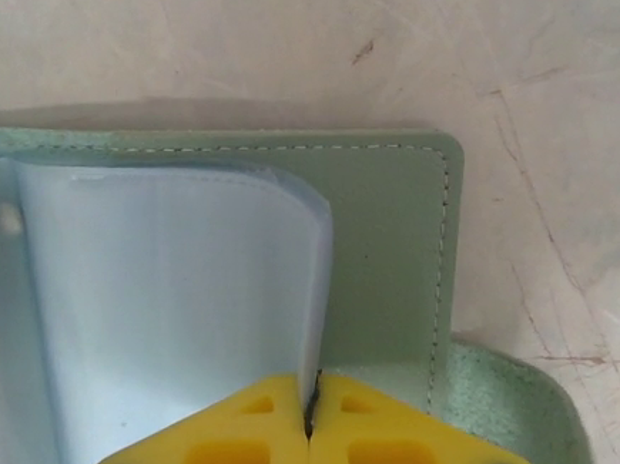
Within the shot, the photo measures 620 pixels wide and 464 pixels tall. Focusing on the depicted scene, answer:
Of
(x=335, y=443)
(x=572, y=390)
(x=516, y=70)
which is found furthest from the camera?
(x=572, y=390)

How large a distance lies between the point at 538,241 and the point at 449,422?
0.131ft

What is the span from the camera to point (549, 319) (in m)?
0.11

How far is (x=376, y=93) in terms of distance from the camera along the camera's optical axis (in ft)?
0.31

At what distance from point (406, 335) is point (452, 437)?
38 mm

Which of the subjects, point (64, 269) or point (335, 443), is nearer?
point (335, 443)

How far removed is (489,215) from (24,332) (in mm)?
87

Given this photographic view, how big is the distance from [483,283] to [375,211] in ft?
0.09

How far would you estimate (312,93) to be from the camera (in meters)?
0.09

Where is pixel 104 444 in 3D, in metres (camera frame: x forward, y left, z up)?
(0.108, 0.039, -0.041)

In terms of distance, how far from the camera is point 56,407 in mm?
107

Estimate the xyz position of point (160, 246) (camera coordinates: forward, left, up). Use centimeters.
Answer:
(9.5, 2.6, -0.2)

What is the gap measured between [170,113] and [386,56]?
3.8cm

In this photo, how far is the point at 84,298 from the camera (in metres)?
0.10

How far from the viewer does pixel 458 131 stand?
97mm

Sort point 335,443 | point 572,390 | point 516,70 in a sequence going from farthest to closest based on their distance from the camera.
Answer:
point 572,390 → point 516,70 → point 335,443

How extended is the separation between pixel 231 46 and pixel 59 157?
1.40 inches

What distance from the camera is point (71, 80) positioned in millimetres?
93

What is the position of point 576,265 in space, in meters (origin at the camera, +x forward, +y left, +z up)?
(0.106, -0.050, -0.006)

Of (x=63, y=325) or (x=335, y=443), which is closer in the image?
(x=335, y=443)

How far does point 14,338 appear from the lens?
0.10 m

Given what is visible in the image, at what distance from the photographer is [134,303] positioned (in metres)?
0.10

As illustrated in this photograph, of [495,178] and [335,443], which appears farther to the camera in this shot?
[495,178]
